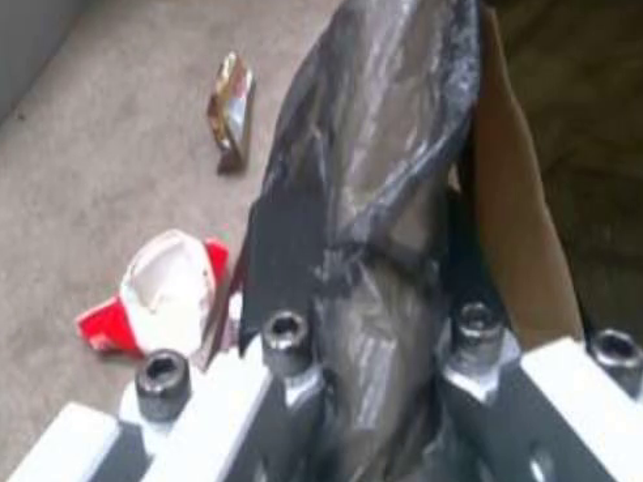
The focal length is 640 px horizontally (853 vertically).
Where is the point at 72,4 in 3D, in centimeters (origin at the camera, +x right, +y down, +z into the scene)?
(-43.5, -31.0, 108.7)

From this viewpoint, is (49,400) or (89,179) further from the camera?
(89,179)

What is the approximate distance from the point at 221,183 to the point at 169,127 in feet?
0.46

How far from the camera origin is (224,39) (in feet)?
3.65

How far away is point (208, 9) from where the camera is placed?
46.97 inches

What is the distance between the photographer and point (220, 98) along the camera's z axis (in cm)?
92.7

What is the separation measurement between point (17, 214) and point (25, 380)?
0.730ft

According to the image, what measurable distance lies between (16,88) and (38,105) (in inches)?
1.44

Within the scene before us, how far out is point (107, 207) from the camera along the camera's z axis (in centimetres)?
81.3

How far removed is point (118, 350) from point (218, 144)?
0.29 m

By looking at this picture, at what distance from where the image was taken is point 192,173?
86.4 cm

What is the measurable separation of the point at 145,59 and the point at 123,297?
525mm

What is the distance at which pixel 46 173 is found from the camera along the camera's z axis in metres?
0.85

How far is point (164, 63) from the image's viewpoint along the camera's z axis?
1.05 meters

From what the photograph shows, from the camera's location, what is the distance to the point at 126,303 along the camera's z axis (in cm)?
62.7

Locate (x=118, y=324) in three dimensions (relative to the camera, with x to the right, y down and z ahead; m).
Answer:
(-0.205, 0.062, 0.651)

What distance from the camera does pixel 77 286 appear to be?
0.72m

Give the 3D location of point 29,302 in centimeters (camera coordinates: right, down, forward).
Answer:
(-32.0, 5.0, 70.1)

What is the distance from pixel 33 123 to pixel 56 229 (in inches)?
8.38
